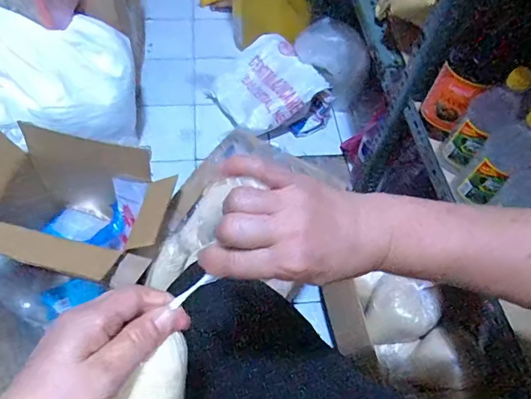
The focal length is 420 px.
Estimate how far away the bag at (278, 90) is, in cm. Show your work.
Endpoints: (233, 124), (301, 60)
Physical span ≈ 26.1 cm
Apparent span = √((301 − 233)² + (124 − 60)²) = 93 px
Depth = focal length × physical span / apparent span = 420 × 26.1 / 93 = 117.9 cm
